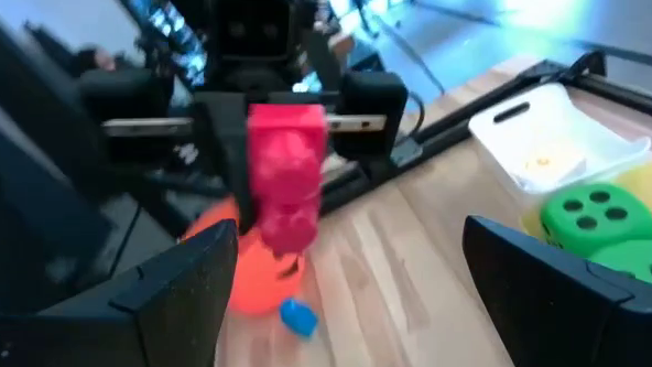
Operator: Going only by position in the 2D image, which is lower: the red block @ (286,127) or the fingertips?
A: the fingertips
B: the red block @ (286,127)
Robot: A
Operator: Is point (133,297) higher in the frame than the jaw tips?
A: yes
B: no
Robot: B
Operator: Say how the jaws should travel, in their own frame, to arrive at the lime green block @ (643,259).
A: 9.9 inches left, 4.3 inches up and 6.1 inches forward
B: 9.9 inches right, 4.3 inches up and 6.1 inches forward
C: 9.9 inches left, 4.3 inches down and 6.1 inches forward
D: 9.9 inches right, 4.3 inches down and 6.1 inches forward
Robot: D
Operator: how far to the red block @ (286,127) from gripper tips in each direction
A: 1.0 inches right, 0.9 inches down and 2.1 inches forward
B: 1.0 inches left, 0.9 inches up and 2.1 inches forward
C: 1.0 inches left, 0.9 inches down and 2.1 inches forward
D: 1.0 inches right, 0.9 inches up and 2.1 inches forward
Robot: B
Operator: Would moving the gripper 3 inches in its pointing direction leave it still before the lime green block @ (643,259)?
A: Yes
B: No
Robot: A
